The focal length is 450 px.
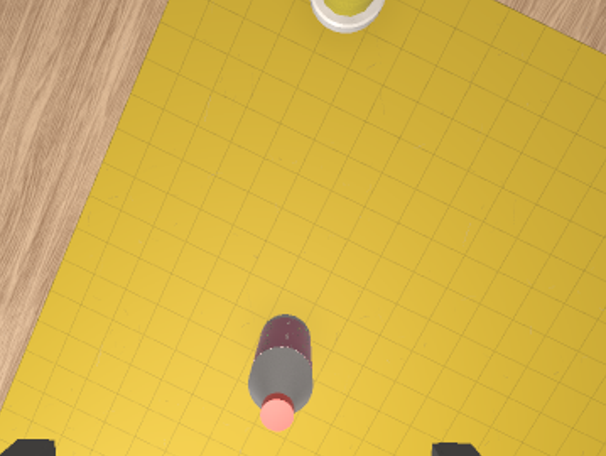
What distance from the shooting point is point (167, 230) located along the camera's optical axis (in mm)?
579

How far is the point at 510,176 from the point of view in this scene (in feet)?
1.885

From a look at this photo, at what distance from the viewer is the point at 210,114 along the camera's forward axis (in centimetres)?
56.6

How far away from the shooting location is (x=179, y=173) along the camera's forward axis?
1.877ft

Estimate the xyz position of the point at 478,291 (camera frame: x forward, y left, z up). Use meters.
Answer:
(0.587, -0.223, -0.082)

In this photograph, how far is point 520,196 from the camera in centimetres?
57.7

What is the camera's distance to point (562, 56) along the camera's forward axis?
1.844 feet

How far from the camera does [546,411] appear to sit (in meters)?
0.602

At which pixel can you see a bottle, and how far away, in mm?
(282, 370), 430 mm

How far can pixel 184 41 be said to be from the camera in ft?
1.830
